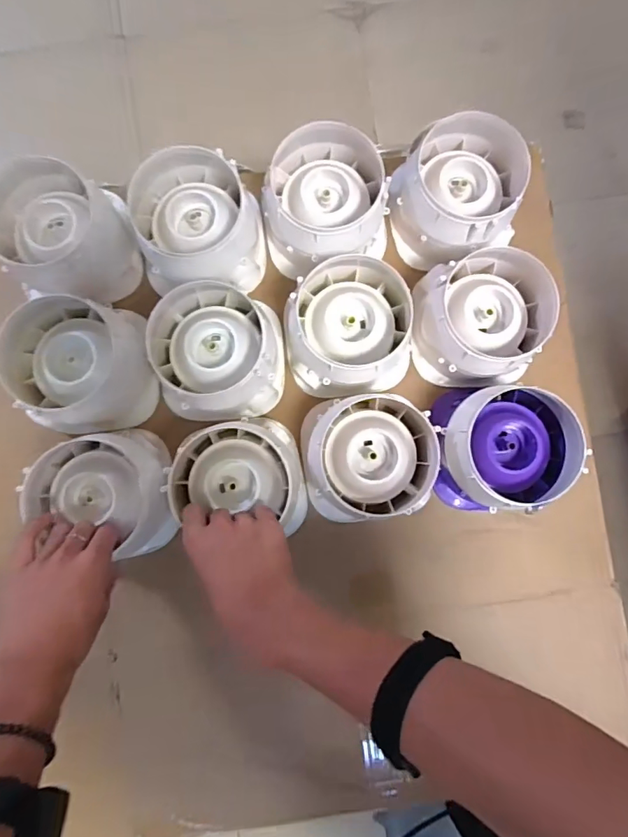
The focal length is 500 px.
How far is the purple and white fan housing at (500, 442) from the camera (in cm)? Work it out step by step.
Opposite edges: (440, 449), (588, 449)
Real size ~ 15.7 cm
Size in pixels = 588 - 440 = 148 px
Distance from the camera = focal length * real size / size in pixels = 500 * 15.7 / 148 = 53.0 cm
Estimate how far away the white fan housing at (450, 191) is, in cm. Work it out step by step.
Opposite edges: (459, 112), (459, 259)
Real size ~ 16.4 cm
Size in pixels = 259 - 112 = 147 px
Distance from the camera = focal length * real size / size in pixels = 500 * 16.4 / 147 = 55.8 cm
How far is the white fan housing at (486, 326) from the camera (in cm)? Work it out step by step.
Opposite edges: (413, 317), (558, 317)
Real size ~ 15.7 cm
Size in pixels = 558 - 413 = 145 px
Distance from the camera = focal length * real size / size in pixels = 500 * 15.7 / 145 = 54.1 cm
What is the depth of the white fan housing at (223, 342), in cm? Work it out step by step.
Opposite edges: (213, 280), (213, 422)
Real size ~ 15.2 cm
Size in pixels = 422 - 280 = 142 px
Distance from the camera = focal length * real size / size in pixels = 500 * 15.2 / 142 = 53.5 cm
